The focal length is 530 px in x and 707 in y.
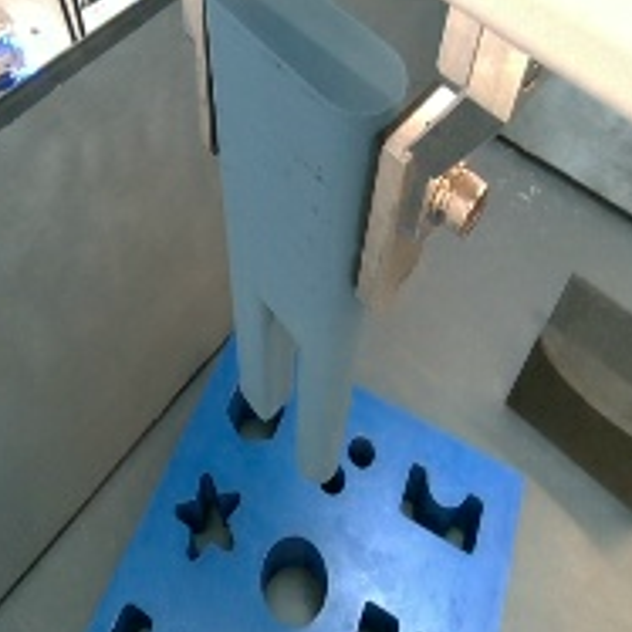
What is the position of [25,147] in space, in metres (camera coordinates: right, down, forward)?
(-0.213, -0.093, 0.367)

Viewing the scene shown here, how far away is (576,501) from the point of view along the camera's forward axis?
1.410ft

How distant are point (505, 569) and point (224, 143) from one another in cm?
29.3

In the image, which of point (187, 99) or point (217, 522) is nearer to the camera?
point (217, 522)

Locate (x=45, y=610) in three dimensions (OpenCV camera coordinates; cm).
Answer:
(-19.6, 16.1, 36.9)

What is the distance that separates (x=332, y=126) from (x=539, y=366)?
0.35 meters

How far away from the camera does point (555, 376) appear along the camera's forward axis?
412 mm

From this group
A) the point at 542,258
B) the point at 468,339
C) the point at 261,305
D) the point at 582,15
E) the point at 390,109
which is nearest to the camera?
the point at 582,15

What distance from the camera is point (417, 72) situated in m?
0.61

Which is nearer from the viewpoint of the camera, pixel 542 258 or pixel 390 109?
pixel 390 109

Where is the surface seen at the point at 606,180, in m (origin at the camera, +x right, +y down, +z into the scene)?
(0.297, -0.105, 0.567)

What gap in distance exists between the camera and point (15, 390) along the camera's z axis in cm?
36.7

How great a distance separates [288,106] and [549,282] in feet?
1.51

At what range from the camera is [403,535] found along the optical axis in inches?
14.15

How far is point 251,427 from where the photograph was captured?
1.434 ft

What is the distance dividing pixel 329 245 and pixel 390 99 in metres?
0.04

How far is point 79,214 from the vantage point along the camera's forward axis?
15.43 inches

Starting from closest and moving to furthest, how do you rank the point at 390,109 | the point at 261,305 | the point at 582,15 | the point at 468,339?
1. the point at 582,15
2. the point at 390,109
3. the point at 261,305
4. the point at 468,339

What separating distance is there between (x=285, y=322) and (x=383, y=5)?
472mm

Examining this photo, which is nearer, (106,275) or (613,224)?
(106,275)

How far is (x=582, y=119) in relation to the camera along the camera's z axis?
57.4cm

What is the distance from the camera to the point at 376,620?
1.150ft

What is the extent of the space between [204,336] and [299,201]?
331 mm
